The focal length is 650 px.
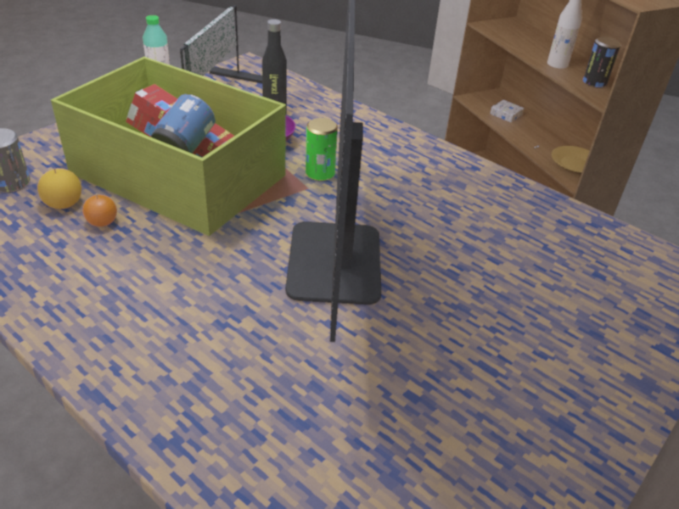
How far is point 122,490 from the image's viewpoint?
1.656 meters

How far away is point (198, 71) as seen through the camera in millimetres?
1525

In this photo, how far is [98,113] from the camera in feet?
4.571

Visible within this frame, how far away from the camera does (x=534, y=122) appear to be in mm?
2180

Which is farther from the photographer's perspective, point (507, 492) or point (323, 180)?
point (323, 180)

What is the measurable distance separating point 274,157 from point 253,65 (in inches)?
23.61

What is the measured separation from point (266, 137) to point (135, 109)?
276 millimetres

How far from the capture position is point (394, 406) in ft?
3.196

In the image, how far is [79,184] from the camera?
1280 millimetres

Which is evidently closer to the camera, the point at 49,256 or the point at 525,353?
the point at 525,353

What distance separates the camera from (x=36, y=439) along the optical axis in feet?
5.750

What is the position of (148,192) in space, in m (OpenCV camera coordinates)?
(-0.373, -0.122, 1.278)

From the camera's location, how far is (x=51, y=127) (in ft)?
5.012

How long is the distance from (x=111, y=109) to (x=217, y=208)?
39.2cm

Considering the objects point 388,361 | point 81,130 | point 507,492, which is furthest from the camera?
point 81,130

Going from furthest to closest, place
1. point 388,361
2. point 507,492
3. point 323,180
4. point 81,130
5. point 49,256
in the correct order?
point 323,180, point 81,130, point 49,256, point 388,361, point 507,492

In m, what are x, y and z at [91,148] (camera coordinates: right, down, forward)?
(-0.495, -0.211, 1.300)

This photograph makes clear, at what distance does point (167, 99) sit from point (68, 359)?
59.0 cm

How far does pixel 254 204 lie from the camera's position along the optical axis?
1.343 meters

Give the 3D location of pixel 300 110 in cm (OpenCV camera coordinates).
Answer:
(-9.8, -36.6, 166.1)

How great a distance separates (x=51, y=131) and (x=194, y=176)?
21.58 inches

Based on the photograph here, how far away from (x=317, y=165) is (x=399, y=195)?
0.187 meters
